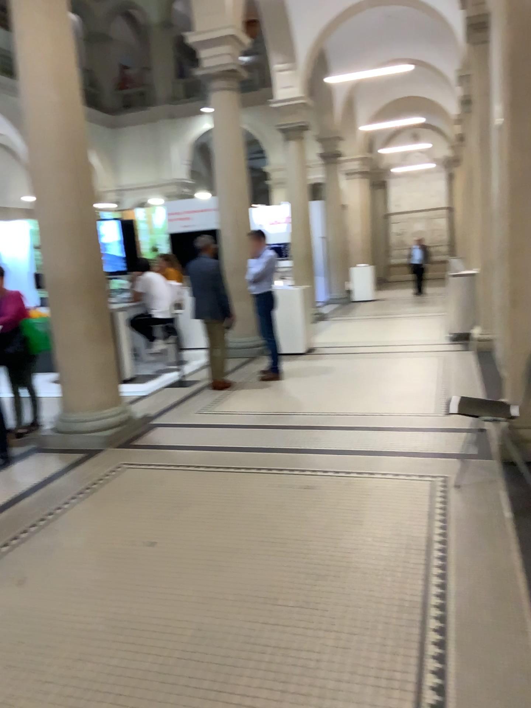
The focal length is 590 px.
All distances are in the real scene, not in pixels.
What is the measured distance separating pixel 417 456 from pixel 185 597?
215 cm

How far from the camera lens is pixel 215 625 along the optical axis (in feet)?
7.97

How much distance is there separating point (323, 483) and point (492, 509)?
1057 mm

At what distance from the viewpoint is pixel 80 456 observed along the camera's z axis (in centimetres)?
470

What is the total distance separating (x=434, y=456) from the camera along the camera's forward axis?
13.7 feet

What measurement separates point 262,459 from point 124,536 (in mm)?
1378

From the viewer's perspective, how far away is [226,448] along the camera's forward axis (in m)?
4.71

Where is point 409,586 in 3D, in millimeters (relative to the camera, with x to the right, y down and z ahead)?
(631, 1036, 2588)

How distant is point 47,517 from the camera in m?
3.62

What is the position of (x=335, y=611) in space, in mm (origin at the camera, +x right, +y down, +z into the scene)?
(285, 1085, 2451)

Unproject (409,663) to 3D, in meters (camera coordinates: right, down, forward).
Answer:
(0.52, 1.13, 2.13)

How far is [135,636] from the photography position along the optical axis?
2.41 m

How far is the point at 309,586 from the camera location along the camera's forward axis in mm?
2650

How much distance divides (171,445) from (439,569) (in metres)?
2.67

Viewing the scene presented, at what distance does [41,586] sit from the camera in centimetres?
285

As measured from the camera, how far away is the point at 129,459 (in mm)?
4555

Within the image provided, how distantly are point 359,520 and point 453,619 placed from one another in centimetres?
97
